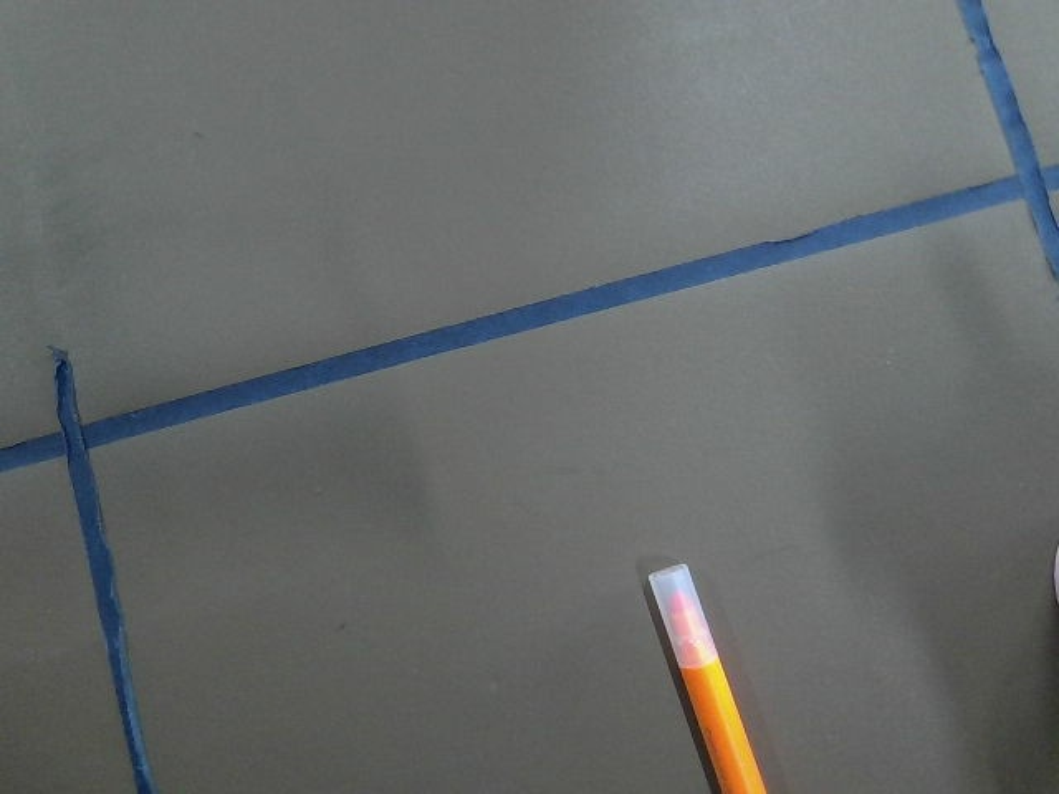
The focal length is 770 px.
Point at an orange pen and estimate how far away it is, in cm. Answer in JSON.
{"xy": [704, 677], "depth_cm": 29.8}
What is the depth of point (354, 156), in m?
0.32
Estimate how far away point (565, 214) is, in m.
0.32
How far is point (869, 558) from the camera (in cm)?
30.1
